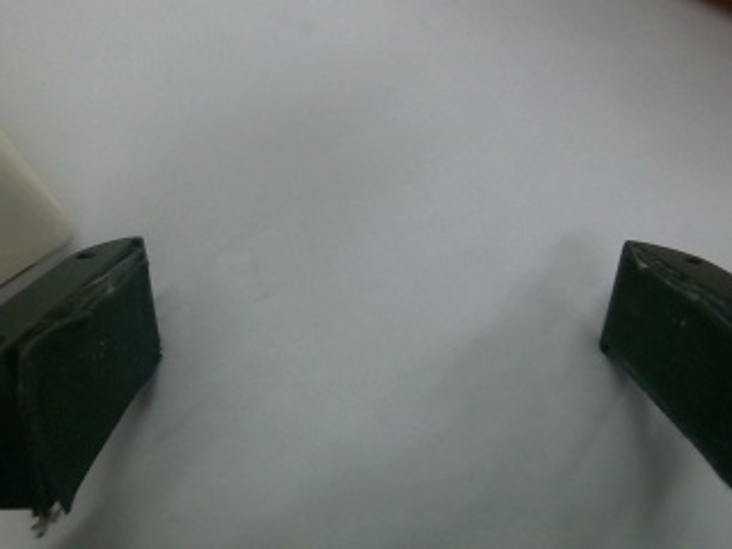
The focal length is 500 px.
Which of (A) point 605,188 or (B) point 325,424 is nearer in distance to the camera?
(B) point 325,424

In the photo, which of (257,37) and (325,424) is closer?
(325,424)

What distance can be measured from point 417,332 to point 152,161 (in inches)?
2.85

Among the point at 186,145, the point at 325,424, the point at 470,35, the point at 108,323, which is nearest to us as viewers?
the point at 108,323

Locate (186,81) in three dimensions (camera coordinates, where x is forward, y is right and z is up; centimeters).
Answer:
(12.4, -4.6, 4.9)

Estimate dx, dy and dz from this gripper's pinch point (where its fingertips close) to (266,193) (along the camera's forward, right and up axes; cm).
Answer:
(0.0, -2.8, 2.0)

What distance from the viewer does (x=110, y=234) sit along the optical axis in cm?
10.6

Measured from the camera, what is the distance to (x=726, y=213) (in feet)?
0.389

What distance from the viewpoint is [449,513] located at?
3.45 inches

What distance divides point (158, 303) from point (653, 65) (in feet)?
0.463

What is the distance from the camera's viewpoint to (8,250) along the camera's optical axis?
0.303 ft

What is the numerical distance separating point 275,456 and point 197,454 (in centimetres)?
1.4

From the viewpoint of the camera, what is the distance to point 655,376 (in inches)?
3.16

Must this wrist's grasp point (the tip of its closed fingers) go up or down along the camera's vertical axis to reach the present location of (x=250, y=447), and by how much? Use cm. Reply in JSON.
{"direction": "down", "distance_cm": 2.9}

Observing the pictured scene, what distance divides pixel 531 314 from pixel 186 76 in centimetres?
10.2

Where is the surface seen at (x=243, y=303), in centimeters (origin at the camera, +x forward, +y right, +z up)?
(10.1, -2.5, -0.6)

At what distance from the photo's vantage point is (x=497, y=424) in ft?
0.311

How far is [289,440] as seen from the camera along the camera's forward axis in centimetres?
9.0

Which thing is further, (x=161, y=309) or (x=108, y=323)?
(x=161, y=309)

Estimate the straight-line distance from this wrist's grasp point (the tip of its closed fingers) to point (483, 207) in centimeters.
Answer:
2.8

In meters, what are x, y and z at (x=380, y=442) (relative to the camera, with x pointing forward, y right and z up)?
(0.092, 0.003, -0.031)

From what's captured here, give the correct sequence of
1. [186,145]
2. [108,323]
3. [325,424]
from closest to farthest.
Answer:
[108,323], [325,424], [186,145]

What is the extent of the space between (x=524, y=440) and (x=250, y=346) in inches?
2.18

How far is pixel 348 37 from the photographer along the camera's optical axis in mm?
134

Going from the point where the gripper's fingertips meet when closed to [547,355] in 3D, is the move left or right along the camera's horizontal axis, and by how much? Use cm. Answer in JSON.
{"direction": "right", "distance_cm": 3.1}

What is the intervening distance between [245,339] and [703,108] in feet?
0.426

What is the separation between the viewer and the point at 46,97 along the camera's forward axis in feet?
0.392
